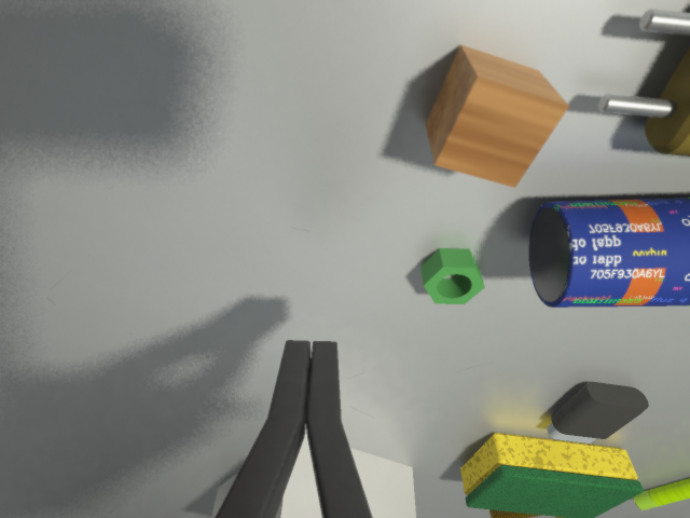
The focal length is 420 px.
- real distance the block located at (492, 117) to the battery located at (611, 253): 5 cm
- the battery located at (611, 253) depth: 11 cm
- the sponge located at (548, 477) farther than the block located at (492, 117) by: 14 cm
